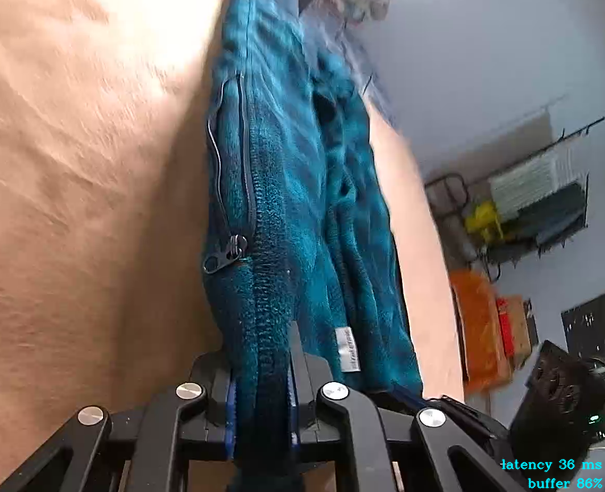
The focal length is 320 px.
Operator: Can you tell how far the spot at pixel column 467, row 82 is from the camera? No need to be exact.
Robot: 6 ft
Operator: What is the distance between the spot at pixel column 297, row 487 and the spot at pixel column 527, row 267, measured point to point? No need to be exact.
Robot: 13 ft
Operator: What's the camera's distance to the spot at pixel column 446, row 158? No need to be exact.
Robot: 9 ft
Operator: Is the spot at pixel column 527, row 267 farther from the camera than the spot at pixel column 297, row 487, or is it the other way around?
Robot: the spot at pixel column 527, row 267
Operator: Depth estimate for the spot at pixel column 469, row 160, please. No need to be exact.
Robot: 9 ft
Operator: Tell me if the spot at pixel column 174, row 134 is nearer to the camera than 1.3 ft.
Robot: yes
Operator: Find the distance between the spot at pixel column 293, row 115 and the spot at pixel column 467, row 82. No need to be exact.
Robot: 8 ft
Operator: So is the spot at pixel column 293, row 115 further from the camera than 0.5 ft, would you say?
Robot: yes
